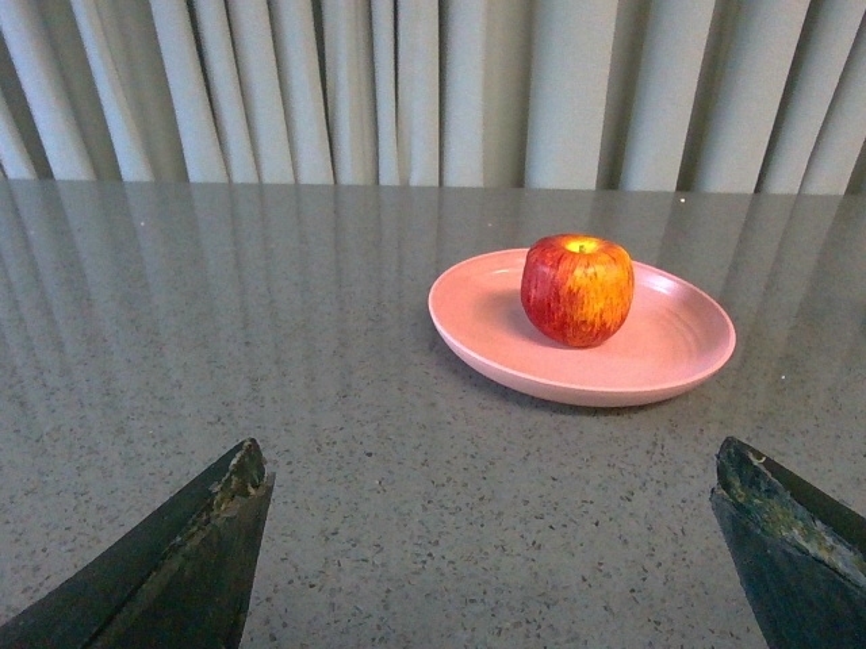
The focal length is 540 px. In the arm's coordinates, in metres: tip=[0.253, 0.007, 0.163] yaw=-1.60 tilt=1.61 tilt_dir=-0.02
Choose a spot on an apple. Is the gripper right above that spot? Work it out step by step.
Apple: at (578, 290)
Spot straight below the gripper: below the picture
Gap right in the picture ≈ 0.079 m
Gap up in the picture ≈ 0.213 m
Picture right, in the arm's axes = (cos(yaw), sin(yaw)) = (cos(-1.60), sin(-1.60)) = (-0.029, -1.000)
Picture up, in the arm's axes = (-sin(yaw), cos(yaw)) = (1.000, -0.029)
Move = gap right · picture right + gap up · picture up = 0.079 · (-0.029, -1.000) + 0.213 · (1.000, -0.029) = (0.211, -0.085) m
New position = tip + move = (0.253, 0.007) + (0.211, -0.085) = (0.464, -0.078) m
Distance to move = √(0.211² + (-0.085)²) = 0.227 m
Lined up (within 0.02 m)? 0.227 ≥ 0.02, so no
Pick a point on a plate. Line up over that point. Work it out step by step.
Plate: at (474, 317)
Spot straight below the gripper: below the picture
Gap right in the picture ≈ 0.023 m
Gap up in the picture ≈ 0.261 m
Picture right, in the arm's axes = (cos(yaw), sin(yaw)) = (cos(-1.60), sin(-1.60)) = (-0.029, -1.000)
Picture up, in the arm's axes = (-sin(yaw), cos(yaw)) = (1.000, -0.029)
Move = gap right · picture right + gap up · picture up = 0.023 · (-0.029, -1.000) + 0.261 · (1.000, -0.029) = (0.260, -0.031) m
New position = tip + move = (0.253, 0.007) + (0.260, -0.031) = (0.513, -0.024) m
Distance to move = √(0.260² + (-0.031)²) = 0.262 m
Lined up to begin with (within 0.02 m)? 0.262 ≥ 0.02, so no
